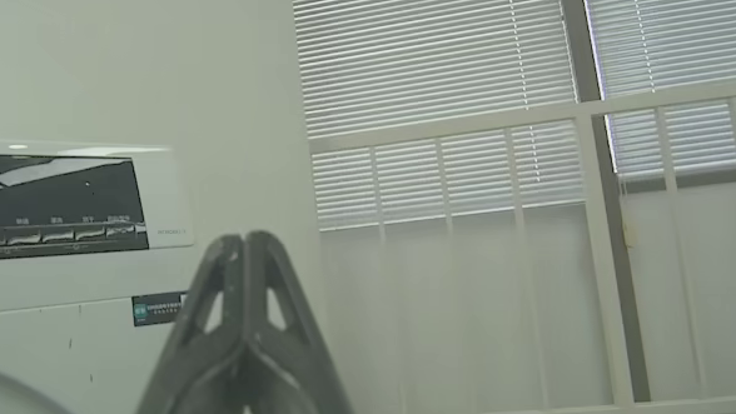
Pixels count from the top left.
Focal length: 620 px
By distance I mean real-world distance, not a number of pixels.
The point at (105, 283) and the point at (487, 264) sit about 145 centimeters from each other.
The real-world distance between the point at (55, 257) and the point at (591, 328) is approximately 160 centimeters.
In this image, the depth of the point at (591, 328) is roughly 178 centimeters.
In this photo, of the point at (105, 283) and the point at (334, 253), the more distant one is the point at (334, 253).
A string stretched from the point at (685, 300) to the point at (334, 253) would measure 93 centimeters.
The point at (685, 300) has a depth from the camera of 176 centimeters.
The point at (76, 190) appears at a camera distance of 47 centimeters.
Measured from the camera, the farther of the point at (55, 257) and the point at (487, 264) is the point at (487, 264).
